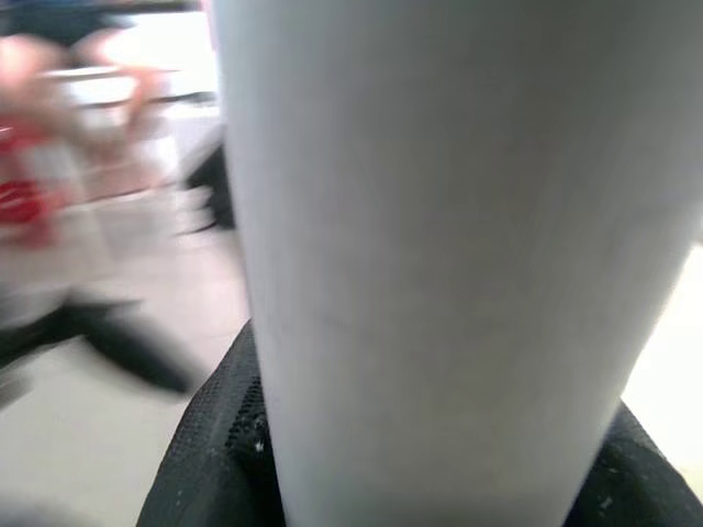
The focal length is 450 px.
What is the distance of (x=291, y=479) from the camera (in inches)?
2.42

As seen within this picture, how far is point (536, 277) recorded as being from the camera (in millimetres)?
46

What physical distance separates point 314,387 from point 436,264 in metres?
0.024

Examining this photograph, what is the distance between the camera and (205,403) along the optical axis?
0.062m

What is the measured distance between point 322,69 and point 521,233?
0.95 inches

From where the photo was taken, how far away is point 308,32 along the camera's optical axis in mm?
38

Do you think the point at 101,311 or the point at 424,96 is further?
the point at 101,311

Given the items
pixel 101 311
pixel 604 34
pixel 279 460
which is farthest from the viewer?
pixel 101 311

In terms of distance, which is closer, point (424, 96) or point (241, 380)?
point (424, 96)

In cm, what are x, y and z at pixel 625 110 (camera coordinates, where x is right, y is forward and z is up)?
(2.4, 3.9, 1.3)

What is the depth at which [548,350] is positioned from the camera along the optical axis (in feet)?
0.166

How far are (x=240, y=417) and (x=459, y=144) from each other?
0.151 feet

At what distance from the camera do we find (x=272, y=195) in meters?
0.048

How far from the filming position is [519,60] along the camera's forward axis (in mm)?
37

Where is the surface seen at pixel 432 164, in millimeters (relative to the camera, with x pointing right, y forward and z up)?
(7, 41, 9)

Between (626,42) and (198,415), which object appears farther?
(198,415)

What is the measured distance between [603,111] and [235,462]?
0.058 m

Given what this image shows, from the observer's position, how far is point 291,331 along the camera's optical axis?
0.055 metres

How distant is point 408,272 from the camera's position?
46 mm

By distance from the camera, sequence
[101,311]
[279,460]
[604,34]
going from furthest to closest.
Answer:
1. [101,311]
2. [279,460]
3. [604,34]

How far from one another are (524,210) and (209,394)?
49 millimetres

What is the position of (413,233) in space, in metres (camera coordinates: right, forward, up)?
(0.006, 0.044, 0.003)

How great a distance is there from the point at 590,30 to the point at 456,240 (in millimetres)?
21
